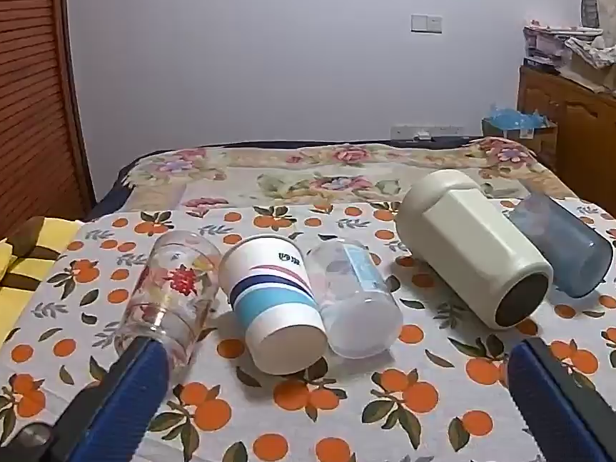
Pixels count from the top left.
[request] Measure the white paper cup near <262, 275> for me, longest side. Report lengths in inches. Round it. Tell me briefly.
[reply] It comes to about 4 inches.
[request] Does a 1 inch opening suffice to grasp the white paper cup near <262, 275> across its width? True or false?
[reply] False.
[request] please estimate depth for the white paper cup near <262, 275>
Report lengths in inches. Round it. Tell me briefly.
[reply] The white paper cup near <262, 275> sits about 12 inches away.
